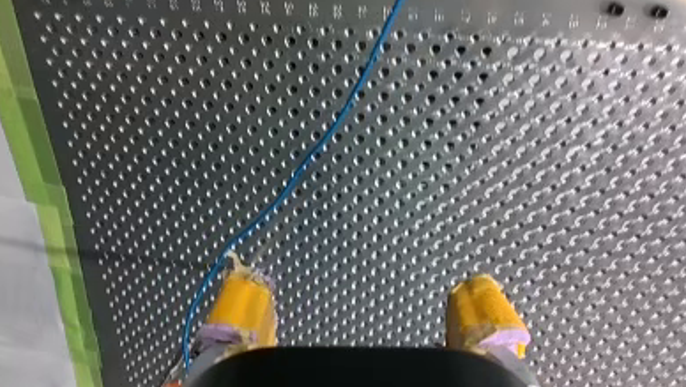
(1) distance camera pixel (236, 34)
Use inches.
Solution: Close to 17.9 in.
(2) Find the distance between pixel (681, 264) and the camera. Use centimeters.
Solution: Its depth is about 46.9 cm.
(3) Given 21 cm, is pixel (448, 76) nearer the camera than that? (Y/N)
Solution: N
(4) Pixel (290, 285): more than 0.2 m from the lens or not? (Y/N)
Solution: Y
